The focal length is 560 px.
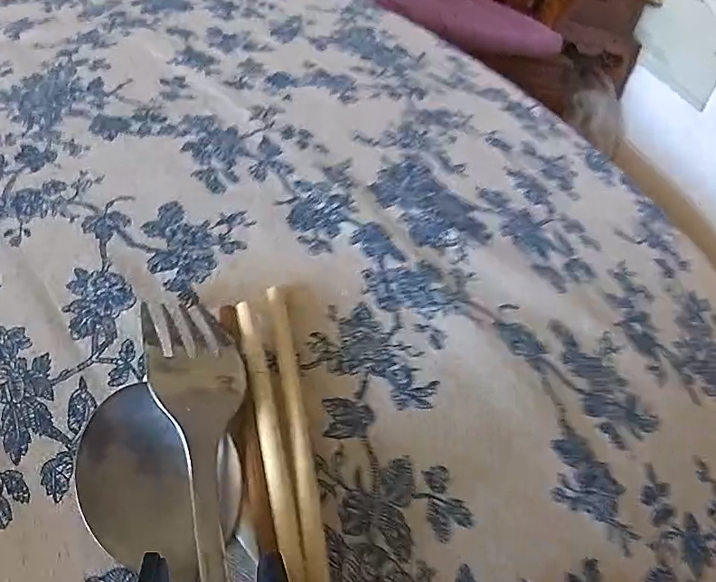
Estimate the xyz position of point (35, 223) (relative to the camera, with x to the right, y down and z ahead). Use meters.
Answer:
(-0.123, -0.033, 0.194)

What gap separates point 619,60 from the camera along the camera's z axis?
4.723 ft

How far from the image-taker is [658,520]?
0.172 meters

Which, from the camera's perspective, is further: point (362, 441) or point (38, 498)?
point (362, 441)

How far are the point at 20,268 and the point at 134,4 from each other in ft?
1.082

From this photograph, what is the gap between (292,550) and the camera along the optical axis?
12.4 cm

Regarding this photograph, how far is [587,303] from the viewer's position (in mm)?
240

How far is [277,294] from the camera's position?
188 millimetres

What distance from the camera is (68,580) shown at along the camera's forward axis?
11.0 cm

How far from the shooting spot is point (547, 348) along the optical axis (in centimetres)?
21.1

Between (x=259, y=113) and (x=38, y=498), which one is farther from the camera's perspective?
(x=259, y=113)

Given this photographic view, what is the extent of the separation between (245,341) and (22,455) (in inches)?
2.92

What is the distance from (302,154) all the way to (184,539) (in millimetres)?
194

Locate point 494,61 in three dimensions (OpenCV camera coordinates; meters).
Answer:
(0.265, -0.422, 0.937)

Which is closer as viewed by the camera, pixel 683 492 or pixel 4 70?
pixel 683 492

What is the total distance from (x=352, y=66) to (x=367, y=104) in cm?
5.9

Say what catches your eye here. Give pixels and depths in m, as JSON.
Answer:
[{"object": "metal fork", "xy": [207, 397], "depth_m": 0.137}, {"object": "metal spoon", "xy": [139, 464], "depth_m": 0.119}]

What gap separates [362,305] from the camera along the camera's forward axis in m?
0.199
